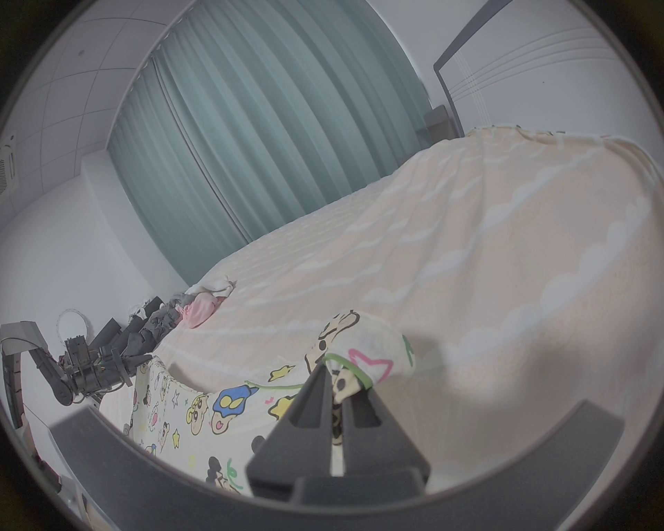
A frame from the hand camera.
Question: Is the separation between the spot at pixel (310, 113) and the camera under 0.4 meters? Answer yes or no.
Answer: no

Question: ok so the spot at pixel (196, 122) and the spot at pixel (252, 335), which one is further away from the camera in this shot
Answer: spot at pixel (196, 122)

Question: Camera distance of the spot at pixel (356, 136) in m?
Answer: 0.992

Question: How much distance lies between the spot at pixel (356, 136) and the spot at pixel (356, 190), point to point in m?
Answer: 0.361

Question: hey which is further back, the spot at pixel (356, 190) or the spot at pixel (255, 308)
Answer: spot at pixel (356, 190)

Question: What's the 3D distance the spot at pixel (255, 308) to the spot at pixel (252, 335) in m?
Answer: 0.085

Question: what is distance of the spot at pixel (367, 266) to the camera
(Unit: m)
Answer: 0.258

